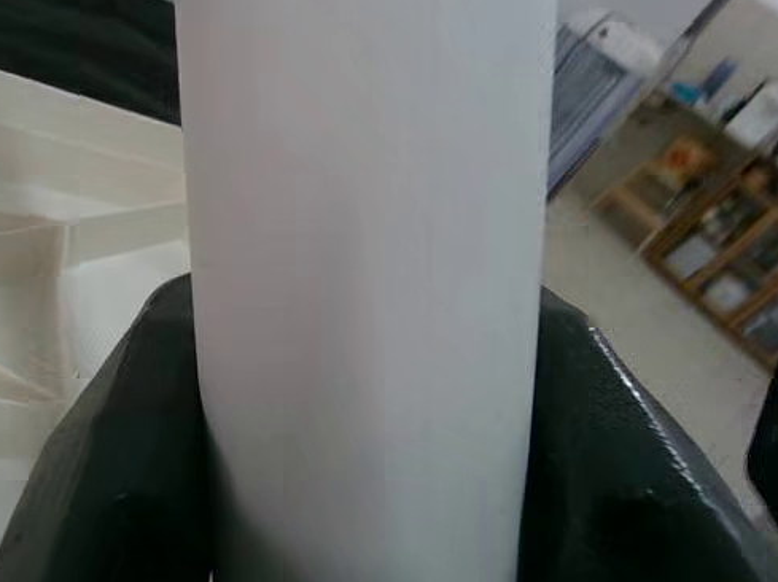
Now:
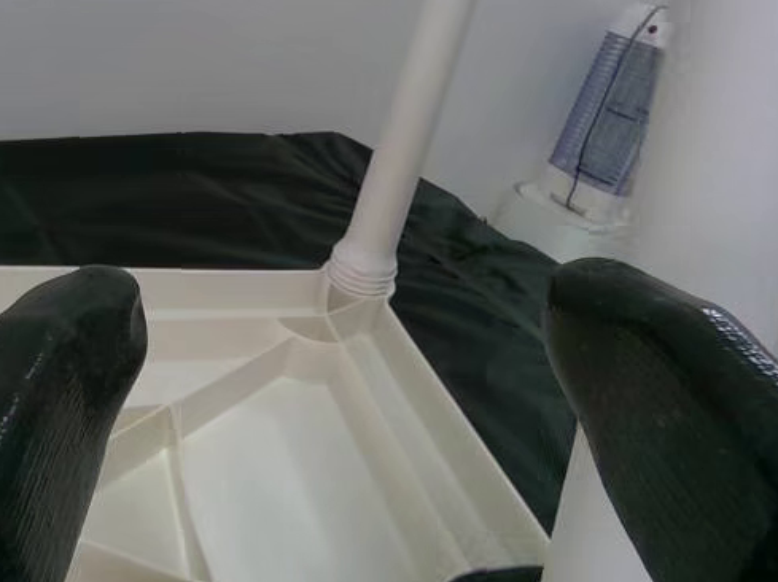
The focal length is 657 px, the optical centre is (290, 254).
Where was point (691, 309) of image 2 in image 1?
on the gripper
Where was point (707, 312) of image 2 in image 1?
on the gripper
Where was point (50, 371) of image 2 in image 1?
on the gripper
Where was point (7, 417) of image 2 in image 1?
on the gripper
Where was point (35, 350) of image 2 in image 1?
on the gripper
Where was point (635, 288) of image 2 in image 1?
on the gripper
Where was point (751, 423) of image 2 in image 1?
on the gripper
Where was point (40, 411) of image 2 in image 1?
on the gripper
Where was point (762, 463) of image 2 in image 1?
on the gripper
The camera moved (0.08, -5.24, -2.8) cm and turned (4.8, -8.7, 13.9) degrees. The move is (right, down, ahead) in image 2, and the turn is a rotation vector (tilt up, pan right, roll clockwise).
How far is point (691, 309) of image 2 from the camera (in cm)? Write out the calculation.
Match in image 1: it moves with the camera, so can't triangulate
Depth ≈ 7.6 cm
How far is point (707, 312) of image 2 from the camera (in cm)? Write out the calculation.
Match in image 1: it moves with the camera, so can't triangulate
Depth ≈ 7.6 cm
